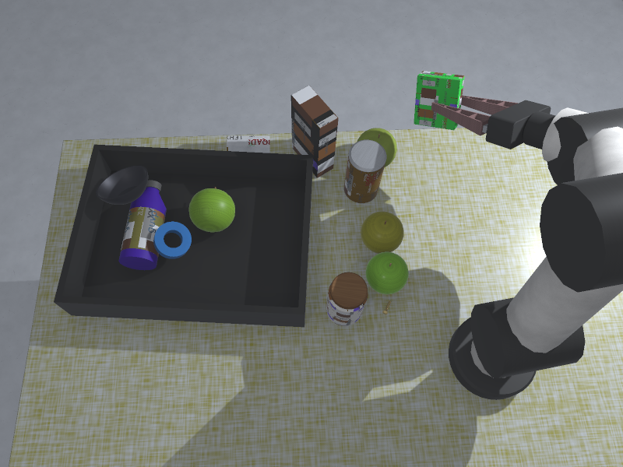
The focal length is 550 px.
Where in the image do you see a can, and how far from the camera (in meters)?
[364, 170], 0.930 meters

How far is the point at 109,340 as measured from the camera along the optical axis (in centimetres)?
91.8

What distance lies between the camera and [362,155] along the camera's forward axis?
0.939 meters

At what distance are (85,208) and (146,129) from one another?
118.1 cm

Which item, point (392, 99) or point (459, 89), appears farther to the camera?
point (392, 99)

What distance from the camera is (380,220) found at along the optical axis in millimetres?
945

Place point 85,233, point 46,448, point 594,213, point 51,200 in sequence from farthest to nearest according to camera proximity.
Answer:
point 51,200, point 85,233, point 46,448, point 594,213

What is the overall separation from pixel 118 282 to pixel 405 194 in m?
0.551

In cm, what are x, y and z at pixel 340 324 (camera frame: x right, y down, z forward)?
(4.9, 15.4, 92.3)

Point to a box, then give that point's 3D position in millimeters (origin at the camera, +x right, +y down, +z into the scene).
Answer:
(438, 93), at (213, -235, 918)

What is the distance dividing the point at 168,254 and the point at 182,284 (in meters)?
0.066

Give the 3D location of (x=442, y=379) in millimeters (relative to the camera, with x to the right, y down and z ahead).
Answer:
(217, 241, 901)

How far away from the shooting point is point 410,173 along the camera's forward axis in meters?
1.068

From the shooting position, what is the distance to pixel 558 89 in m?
2.169

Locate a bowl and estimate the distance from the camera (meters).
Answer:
[123,185], 0.994 meters

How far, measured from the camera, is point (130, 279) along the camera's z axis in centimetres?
96.1

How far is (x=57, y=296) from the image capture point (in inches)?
34.29

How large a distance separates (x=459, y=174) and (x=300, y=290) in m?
0.414

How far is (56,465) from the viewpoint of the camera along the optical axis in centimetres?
83.5

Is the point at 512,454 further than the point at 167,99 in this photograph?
No

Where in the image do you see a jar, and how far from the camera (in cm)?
(346,299), 84.5 cm
